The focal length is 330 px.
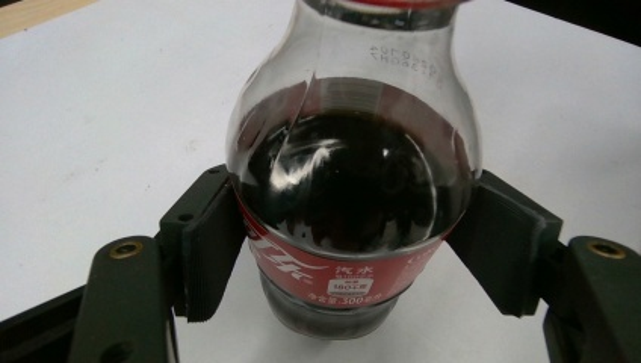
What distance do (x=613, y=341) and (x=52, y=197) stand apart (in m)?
0.26

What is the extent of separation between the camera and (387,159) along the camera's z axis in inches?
2.68

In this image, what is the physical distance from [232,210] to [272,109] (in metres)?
0.03

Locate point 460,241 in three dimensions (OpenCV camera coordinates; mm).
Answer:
(43, 18, 100)

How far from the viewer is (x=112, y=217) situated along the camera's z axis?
7.73 inches

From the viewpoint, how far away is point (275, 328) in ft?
0.55

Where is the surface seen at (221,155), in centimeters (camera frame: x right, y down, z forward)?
(-6.9, -1.9, 22.9)

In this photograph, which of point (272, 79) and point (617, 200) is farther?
point (617, 200)

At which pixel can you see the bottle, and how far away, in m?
(356, 182), 0.069 m

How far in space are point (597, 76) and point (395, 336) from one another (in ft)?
1.07

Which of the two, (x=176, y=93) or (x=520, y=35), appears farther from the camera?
(x=520, y=35)

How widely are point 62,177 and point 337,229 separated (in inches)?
8.62

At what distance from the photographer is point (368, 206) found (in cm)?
7.0

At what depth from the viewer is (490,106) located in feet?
0.92

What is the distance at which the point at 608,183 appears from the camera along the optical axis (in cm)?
23.9

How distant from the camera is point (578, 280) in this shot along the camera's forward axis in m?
0.06

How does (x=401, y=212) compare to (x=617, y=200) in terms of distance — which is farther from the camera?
(x=617, y=200)

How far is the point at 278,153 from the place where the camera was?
0.236 feet
